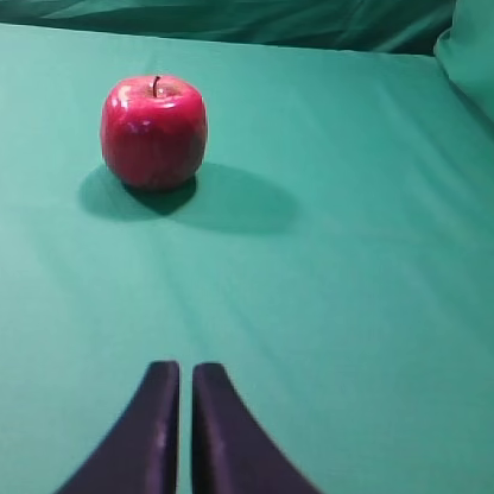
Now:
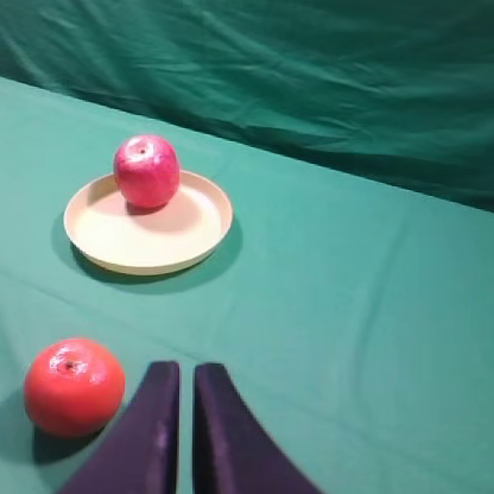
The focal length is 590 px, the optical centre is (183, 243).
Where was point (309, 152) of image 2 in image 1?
[49, 24]
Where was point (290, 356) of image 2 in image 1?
[43, 170]
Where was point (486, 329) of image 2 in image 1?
[242, 117]
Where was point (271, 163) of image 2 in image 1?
[5, 30]
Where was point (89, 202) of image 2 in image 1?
out of view
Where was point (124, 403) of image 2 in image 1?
out of view
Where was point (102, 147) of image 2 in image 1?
out of view
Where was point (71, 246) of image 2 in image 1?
out of view
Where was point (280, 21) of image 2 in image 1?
out of view
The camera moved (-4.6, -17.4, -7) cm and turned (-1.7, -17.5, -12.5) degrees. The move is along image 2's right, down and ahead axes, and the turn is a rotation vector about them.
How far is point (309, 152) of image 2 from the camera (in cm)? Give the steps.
Same point in image 1: (49, 24)
Lens distortion: small
Without the rotation = (49, 24) rotated by (1.7, 17.5, 12.5) degrees = (282, 2)
Parallax in y = 2 - 152 = -150 px
Pixels from centre = 2 - 243 = -241 px
Depth = (focal length * move down - pixels from centre * move ahead) / parallax = (590 * (-17.4) - (-241) * (-7)) / (-150) = (-10266 - 1687) / (-150) = -11953 / (-150) = 79.7 cm
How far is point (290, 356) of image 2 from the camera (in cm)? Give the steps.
Same point in image 1: (43, 170)
Lens distortion: small
Without the rotation = (43, 170) rotated by (1.7, 17.5, 12.5) degrees = (245, 145)
Parallax in y = 145 - 356 = -211 px
Pixels from centre = 145 - 243 = -98 px
Depth = (focal length * move down - pixels from centre * move ahead) / parallax = (590 * (-17.4) - (-98) * (-7)) / (-211) = (-10266 - 686) / (-211) = -10952 / (-211) = 51.9 cm
